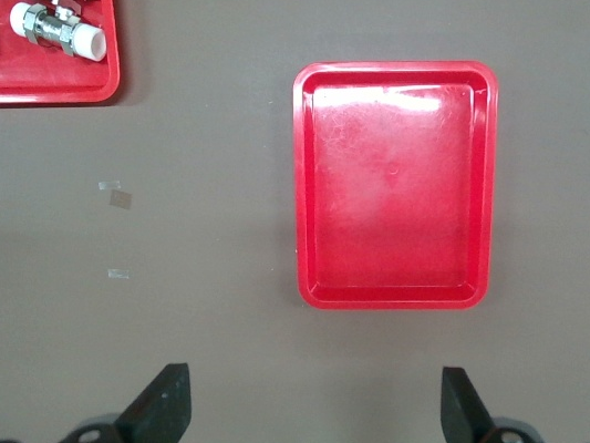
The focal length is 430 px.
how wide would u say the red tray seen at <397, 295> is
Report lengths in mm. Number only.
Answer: 264
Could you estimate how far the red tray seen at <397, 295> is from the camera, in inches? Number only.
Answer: 24.0
